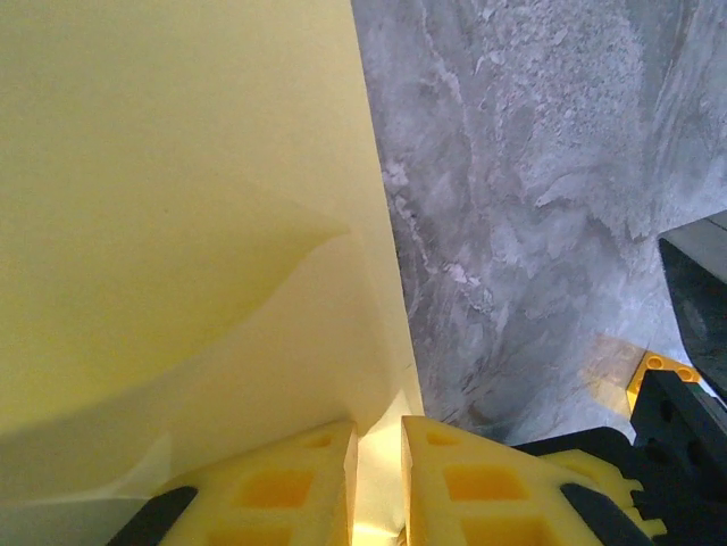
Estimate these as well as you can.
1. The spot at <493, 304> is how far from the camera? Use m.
About 0.120 meters.
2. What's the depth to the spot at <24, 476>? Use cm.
About 5.1 centimeters.
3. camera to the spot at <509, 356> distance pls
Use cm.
About 13.9 centimeters.
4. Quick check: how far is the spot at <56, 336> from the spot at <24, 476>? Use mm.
About 17 millimeters.
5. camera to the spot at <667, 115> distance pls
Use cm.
About 16.9 centimeters.
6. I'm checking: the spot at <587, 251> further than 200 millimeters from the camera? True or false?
False.
